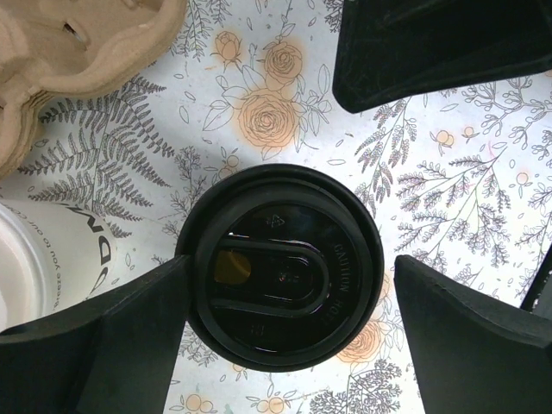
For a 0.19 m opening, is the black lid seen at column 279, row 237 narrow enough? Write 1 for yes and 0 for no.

1

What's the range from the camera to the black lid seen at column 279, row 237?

0.143 m

